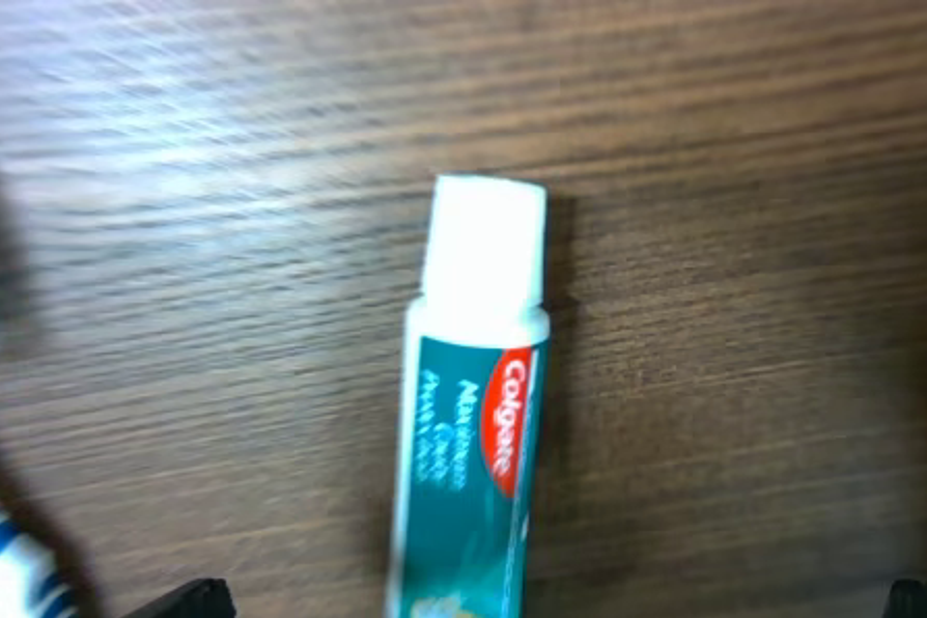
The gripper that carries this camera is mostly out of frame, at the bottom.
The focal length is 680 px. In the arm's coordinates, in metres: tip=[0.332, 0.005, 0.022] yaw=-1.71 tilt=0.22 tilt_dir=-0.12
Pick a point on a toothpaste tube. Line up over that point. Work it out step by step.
Toothpaste tube: pixel (480, 322)
Spot straight below the gripper: (556, 513)
Offset right in the picture ≈ -0.012 m
Offset up in the picture ≈ 0.040 m
Picture right, in the arm's axes = (cos(yaw), sin(yaw)) = (cos(-1.71), sin(-1.71)) = (-0.139, -0.990)
Picture up, in the arm's axes = (-sin(yaw), cos(yaw)) = (0.990, -0.139)
Move = offset right × picture right + offset up × picture up = -0.012 × (-0.139, -0.990) + 0.040 × (0.990, -0.139) = (0.041, 0.006) m
Target = tip + move = (0.332, 0.005) + (0.041, 0.006) = (0.373, 0.011) m
Length of the move = √(0.041² + 0.006²) = 0.041 m
Lined up before moving (within 0.02 m)? 0.041 ≥ 0.02, so no
